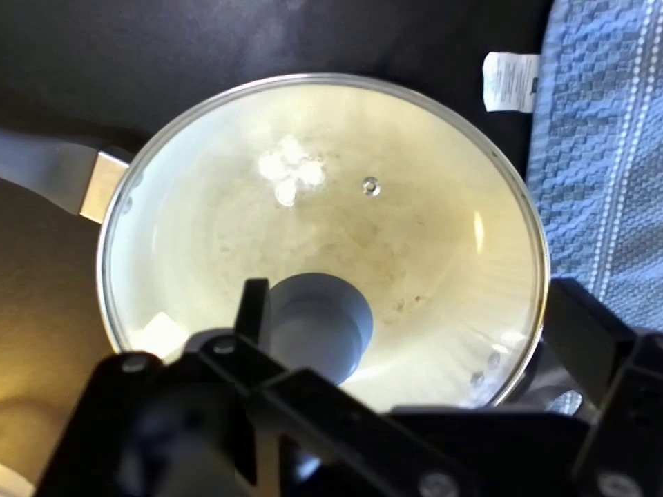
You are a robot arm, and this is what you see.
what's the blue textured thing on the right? it looks like a blue cloth or towel with a white tag.
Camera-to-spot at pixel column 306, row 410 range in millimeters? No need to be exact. 87 mm
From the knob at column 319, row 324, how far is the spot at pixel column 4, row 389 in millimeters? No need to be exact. 339 mm
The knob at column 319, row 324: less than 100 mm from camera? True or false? False
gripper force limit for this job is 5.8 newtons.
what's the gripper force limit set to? the gripper force limit is 5.8 newtons.
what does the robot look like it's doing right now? it seems to be placing or lifting the glass lid on a pan.
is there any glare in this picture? yes, there are bright light reflections on the glass.
